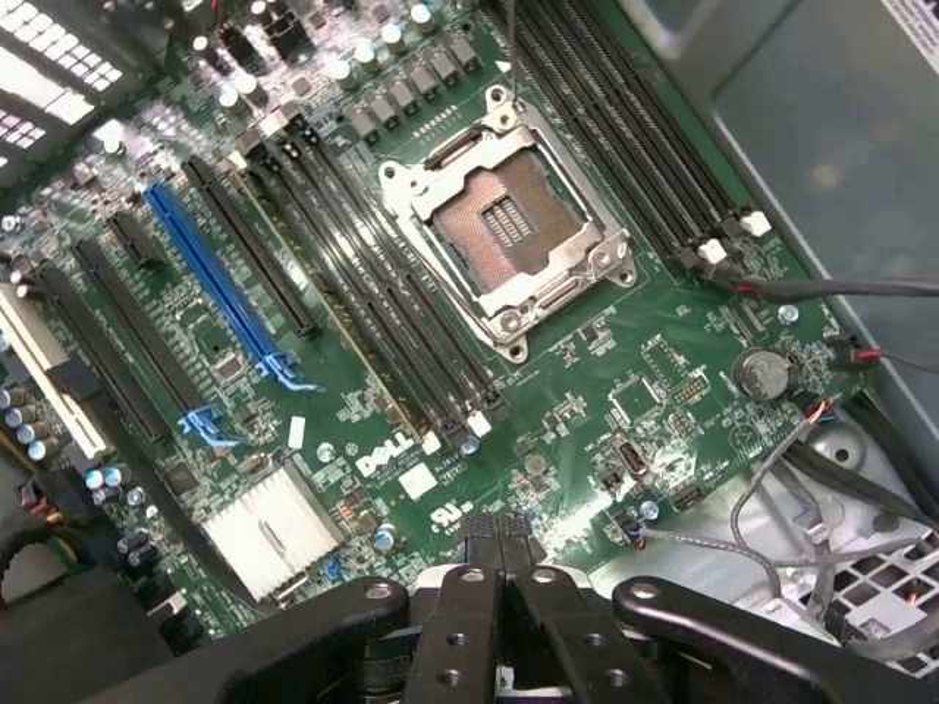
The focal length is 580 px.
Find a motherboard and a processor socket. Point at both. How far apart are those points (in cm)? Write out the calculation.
Motherboard: at (376, 289), depth ≈ 24.9 cm
Processor socket: at (506, 220), depth ≈ 24.6 cm
Difference in the image plane ≈ 6.3 cm
Depth difference = 24.9 - 24.6 = 0.3 cm
Straight-line distance = √(difference in the image plane² + depth difference²) = √(6.3² + 0.3²) = 6.3 cm
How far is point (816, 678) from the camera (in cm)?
7.6
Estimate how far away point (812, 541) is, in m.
0.26
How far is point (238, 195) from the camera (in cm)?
25.2
